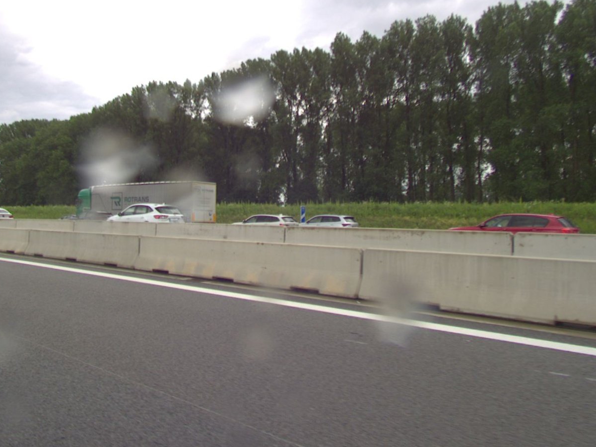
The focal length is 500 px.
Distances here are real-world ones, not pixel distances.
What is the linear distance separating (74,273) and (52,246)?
13.6 feet

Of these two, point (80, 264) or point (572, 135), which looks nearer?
point (80, 264)

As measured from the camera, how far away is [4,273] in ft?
35.5

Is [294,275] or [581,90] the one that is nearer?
[294,275]

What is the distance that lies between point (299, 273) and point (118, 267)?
5435 millimetres

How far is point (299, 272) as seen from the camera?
9.08 metres

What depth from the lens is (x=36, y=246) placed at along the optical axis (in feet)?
48.6

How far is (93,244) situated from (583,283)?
36.2ft

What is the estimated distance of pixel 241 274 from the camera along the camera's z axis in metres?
9.78

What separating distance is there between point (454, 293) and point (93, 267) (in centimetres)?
873

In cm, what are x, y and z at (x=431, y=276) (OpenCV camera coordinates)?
(194, 75, 778)

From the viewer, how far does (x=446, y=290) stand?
7.58 metres

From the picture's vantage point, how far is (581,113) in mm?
85573

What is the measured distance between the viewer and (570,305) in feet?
22.2

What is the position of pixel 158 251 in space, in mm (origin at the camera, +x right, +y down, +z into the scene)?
(-3312, 658, 11391)

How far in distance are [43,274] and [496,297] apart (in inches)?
354

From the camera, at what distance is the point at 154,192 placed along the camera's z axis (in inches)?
1508

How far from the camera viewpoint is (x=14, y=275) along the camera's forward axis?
10.4 meters

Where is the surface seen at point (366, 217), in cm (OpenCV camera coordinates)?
(677, -69, 5183)

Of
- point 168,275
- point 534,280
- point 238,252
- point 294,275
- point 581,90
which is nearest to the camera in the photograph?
point 534,280

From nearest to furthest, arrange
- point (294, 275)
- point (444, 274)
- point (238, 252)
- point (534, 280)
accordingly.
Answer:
1. point (534, 280)
2. point (444, 274)
3. point (294, 275)
4. point (238, 252)

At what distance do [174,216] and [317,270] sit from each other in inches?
514

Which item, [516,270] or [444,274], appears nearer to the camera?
[516,270]
